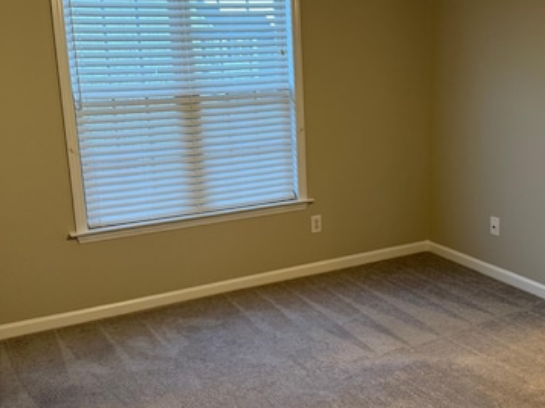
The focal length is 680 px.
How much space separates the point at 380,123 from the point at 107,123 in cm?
178

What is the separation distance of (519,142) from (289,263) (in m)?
1.63

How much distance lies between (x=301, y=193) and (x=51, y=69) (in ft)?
5.43

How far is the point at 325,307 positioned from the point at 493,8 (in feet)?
6.63

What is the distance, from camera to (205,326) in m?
3.77

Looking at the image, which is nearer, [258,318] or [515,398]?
[515,398]

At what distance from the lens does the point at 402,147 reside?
4.60 metres

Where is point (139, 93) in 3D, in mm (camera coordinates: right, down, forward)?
(-729, -609, 3794)

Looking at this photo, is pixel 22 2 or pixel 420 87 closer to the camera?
pixel 22 2

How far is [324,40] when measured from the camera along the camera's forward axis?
4206 millimetres

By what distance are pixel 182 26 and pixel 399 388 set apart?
226 cm

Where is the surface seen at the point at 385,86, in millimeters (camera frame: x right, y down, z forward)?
(753, -783, 4445)

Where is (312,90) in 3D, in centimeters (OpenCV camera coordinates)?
(25, -71, 423)

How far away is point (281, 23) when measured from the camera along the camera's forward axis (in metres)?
4.08

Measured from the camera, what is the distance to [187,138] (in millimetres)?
3965

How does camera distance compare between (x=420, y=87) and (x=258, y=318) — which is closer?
(x=258, y=318)

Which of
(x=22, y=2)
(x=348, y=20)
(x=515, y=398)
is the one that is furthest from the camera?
(x=348, y=20)

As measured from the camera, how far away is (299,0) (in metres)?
4.07

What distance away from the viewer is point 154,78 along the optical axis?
3811 mm

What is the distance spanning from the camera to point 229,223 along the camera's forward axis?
4.20 metres

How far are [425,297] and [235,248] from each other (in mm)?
1199

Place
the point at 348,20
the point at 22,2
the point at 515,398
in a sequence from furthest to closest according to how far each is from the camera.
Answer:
the point at 348,20 → the point at 22,2 → the point at 515,398

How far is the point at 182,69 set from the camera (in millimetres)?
3863
